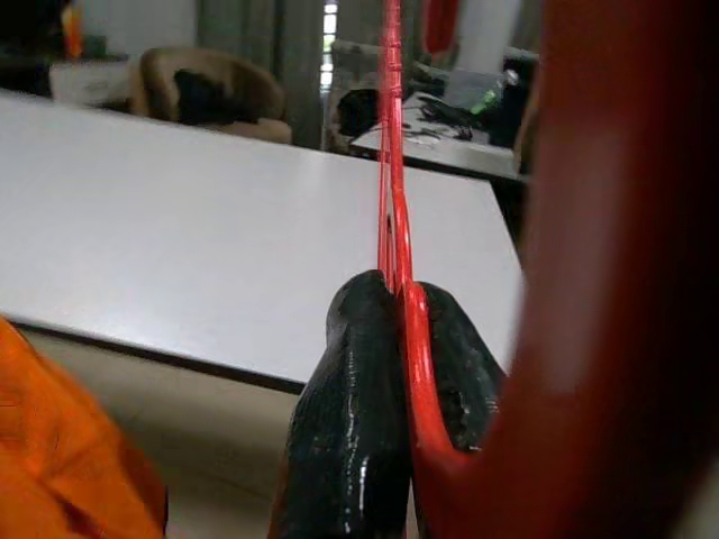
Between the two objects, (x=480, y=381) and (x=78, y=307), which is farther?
(x=78, y=307)

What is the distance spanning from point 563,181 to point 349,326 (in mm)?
36

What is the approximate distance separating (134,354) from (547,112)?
0.38 meters

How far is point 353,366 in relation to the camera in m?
0.06

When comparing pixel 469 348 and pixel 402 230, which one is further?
pixel 402 230

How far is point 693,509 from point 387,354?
0.05m

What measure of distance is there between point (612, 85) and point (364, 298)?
46 millimetres

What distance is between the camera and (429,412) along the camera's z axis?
0.06 meters

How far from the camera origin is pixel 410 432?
0.197 feet

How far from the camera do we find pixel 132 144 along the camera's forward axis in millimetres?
824

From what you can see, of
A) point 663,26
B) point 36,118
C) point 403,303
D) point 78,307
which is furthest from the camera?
point 36,118

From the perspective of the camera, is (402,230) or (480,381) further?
(402,230)

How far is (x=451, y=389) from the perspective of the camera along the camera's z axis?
0.206 feet

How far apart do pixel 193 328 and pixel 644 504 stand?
0.38 meters

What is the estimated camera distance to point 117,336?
36.9cm

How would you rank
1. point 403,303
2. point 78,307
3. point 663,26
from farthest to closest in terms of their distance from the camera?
point 78,307, point 403,303, point 663,26

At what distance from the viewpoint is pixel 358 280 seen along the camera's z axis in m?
0.08

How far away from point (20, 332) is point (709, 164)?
448mm

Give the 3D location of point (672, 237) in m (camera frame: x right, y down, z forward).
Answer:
(0.035, -0.003, 0.050)

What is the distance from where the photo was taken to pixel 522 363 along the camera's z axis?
6.0cm

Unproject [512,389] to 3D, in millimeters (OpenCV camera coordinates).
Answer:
(21, 17, 61)

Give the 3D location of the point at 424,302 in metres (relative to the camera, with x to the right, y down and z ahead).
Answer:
(0.010, 0.006, 0.072)

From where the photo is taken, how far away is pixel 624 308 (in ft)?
0.17
